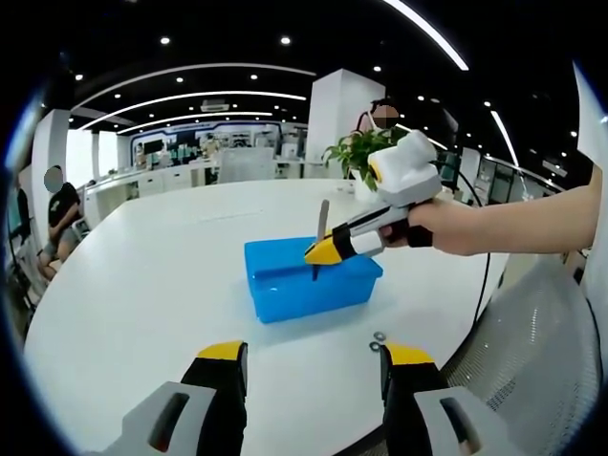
Along the camera's viewing axis, the spot at column 373, row 382 is 14.9 centimeters out.
From the camera's viewpoint, the closer of the spot at column 447, row 328 and the spot at column 194, row 206 is the spot at column 447, row 328.
The estimated depth of the spot at column 420, row 282 from the camera is 31.3 centimeters.
A string stretched from the spot at column 420, row 282 to the spot at column 472, row 181 would measure 584.3 centimeters.
